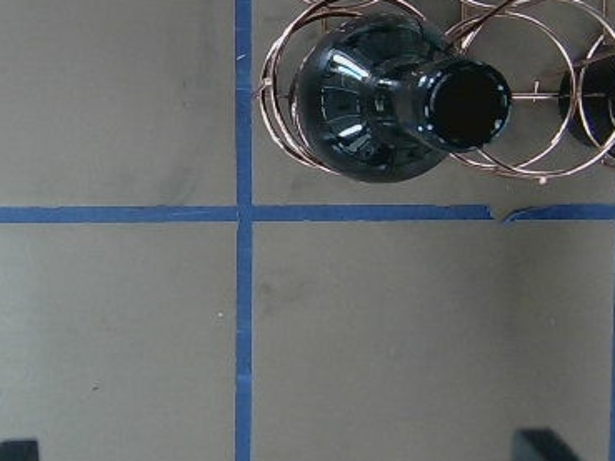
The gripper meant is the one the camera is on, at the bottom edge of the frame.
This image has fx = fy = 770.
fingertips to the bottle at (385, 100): right: 5 cm, up: 7 cm, forward: 12 cm
